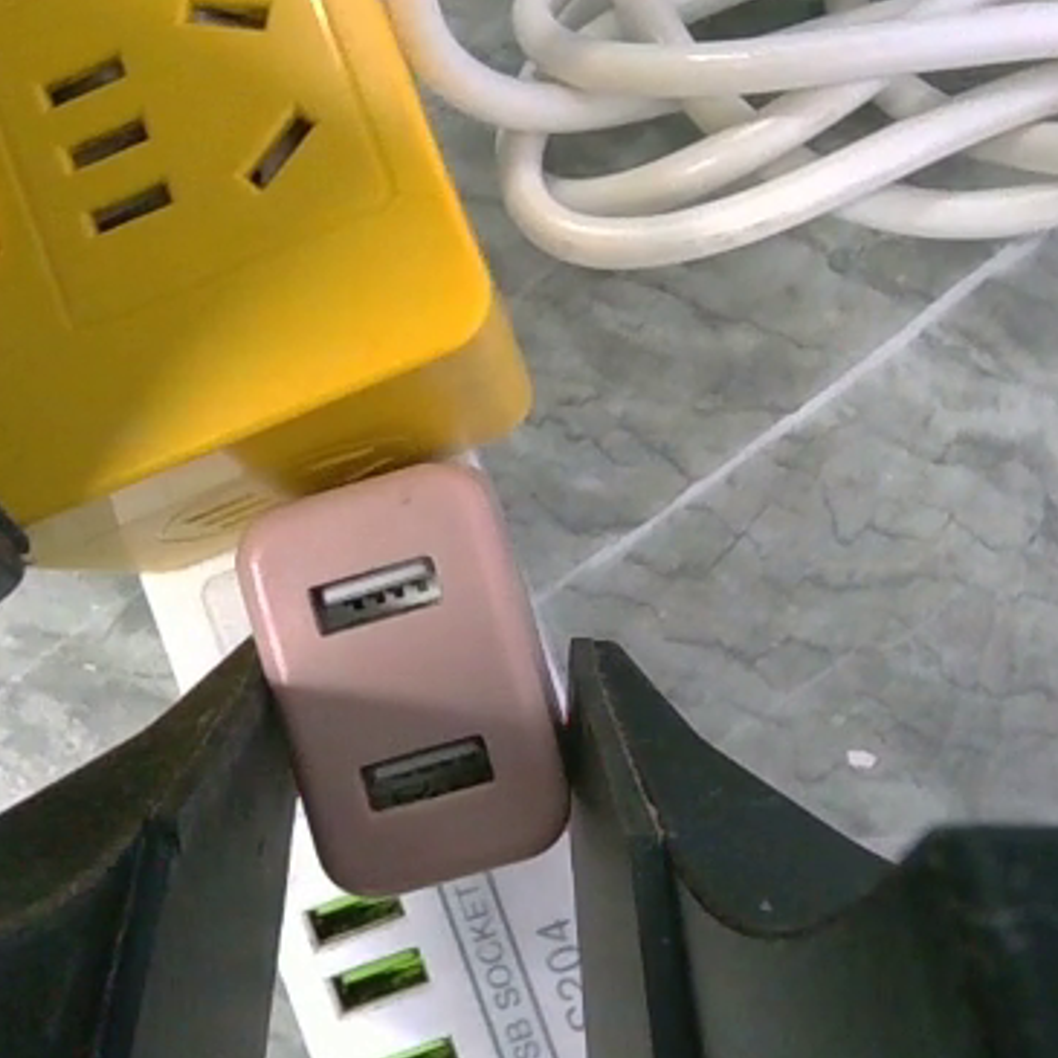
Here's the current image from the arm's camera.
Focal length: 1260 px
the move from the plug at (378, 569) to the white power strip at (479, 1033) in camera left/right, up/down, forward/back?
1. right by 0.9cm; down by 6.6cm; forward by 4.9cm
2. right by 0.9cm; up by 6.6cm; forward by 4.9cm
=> 1
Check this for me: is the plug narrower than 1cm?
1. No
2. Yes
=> 1
